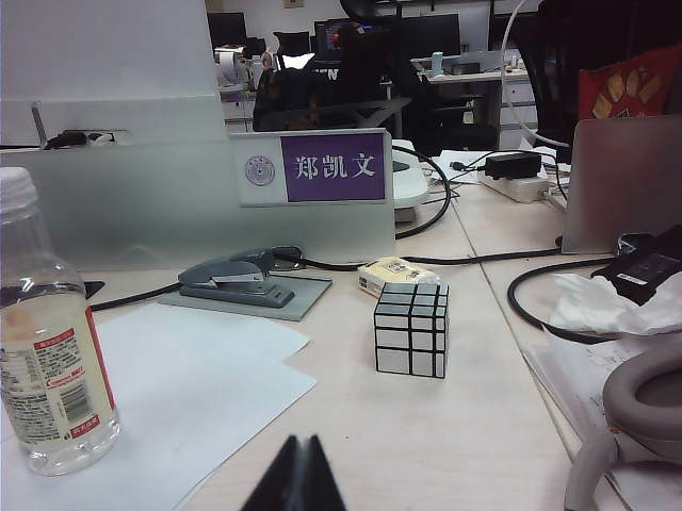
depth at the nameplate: 57.5 cm
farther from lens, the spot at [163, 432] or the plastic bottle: the spot at [163, 432]
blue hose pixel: blue hose not found
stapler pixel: [240, 280]
